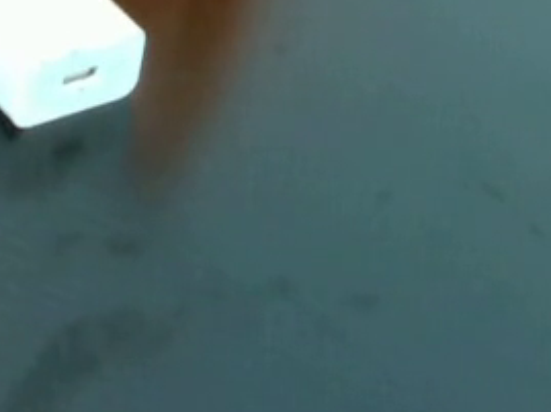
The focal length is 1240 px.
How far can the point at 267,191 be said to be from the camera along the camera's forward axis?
417 millimetres

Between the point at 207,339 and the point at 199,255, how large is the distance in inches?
1.32

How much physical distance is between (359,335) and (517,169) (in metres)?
0.119

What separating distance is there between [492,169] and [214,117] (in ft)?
0.348

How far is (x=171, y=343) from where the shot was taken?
0.360 metres

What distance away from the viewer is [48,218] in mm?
383

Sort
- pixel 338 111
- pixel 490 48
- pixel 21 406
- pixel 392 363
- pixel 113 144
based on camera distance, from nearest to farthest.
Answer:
pixel 21 406, pixel 392 363, pixel 113 144, pixel 338 111, pixel 490 48

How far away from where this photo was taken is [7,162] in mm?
395

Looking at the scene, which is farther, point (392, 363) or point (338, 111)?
point (338, 111)

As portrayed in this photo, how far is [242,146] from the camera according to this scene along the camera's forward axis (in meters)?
0.431

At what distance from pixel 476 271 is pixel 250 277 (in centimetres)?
8.1

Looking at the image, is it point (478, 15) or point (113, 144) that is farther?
point (478, 15)

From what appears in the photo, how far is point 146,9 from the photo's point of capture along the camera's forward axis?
47.3 centimetres

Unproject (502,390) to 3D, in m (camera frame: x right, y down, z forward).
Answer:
(0.070, 0.057, 0.379)

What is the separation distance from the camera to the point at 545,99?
0.503m

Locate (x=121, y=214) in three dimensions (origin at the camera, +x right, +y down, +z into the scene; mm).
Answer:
(-47, 3, 392)

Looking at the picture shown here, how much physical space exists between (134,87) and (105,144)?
0.033m

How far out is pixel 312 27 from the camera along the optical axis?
19.49 inches

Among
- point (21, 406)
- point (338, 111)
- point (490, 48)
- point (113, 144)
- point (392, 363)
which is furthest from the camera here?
point (490, 48)

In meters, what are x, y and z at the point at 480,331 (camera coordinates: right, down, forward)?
(0.066, 0.040, 0.395)

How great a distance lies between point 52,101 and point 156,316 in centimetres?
8.7

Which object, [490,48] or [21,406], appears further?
[490,48]

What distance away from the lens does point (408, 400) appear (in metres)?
0.366
